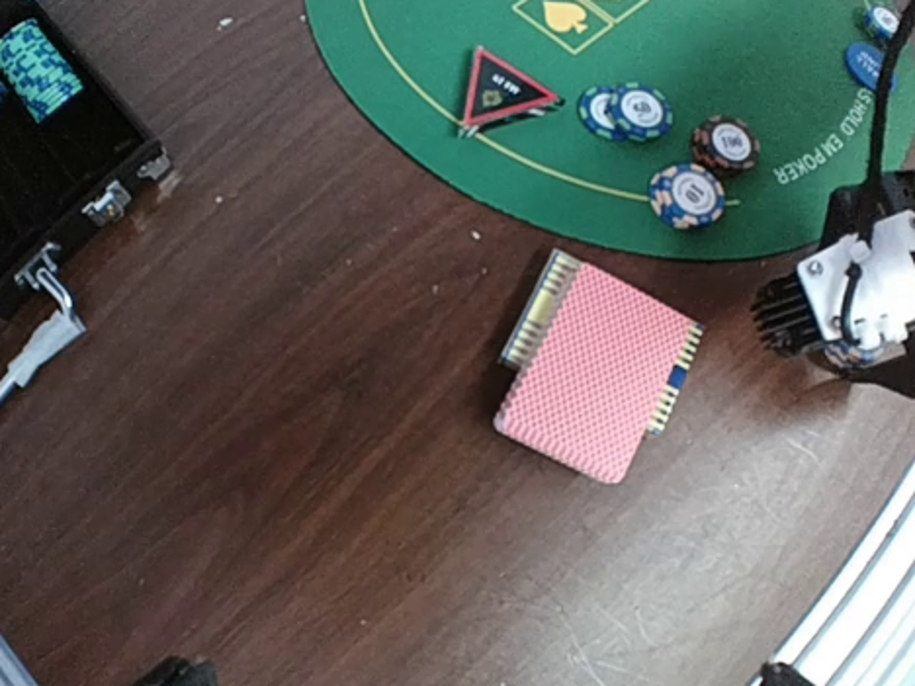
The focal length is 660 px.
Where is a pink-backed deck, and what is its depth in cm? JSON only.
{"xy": [597, 370], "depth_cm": 31.2}
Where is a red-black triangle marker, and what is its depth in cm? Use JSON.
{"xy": [503, 83], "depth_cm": 37.1}
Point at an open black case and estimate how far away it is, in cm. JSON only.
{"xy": [34, 196], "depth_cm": 33.9}
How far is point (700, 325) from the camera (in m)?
0.336
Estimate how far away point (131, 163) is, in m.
0.329
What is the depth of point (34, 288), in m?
0.331
